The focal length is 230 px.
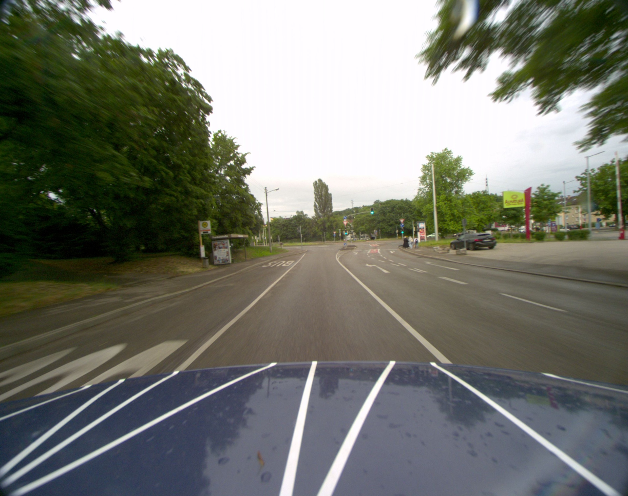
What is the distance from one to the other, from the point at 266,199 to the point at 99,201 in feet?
77.6

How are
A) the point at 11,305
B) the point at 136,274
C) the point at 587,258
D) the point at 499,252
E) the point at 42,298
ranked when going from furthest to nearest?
the point at 499,252 → the point at 136,274 → the point at 587,258 → the point at 42,298 → the point at 11,305

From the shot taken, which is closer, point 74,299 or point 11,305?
point 11,305

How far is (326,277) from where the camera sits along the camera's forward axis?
1109 centimetres

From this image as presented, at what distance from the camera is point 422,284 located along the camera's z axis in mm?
8266

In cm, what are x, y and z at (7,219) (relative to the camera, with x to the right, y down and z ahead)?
(-1229, -113, 930)

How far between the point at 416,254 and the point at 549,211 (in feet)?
61.5

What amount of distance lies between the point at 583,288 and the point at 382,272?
6684 mm

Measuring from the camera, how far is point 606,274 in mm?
7477

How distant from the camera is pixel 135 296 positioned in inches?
324

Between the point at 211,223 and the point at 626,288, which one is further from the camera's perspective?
the point at 211,223

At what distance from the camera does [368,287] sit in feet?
27.2

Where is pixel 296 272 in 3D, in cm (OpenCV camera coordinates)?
(-106, 147, 1372)

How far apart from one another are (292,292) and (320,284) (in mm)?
1650

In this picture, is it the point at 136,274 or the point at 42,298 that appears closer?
the point at 42,298

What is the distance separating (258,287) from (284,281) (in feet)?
4.81

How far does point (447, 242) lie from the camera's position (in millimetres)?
29113

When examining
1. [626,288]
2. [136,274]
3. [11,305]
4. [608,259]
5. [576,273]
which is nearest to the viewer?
[626,288]

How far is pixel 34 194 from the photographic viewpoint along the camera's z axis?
11.8 m

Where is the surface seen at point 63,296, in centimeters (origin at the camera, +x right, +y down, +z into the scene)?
(-842, 163, 780)

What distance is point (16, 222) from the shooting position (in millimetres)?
9682

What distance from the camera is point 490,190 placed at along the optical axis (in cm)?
7340

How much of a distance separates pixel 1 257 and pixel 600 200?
6838 centimetres
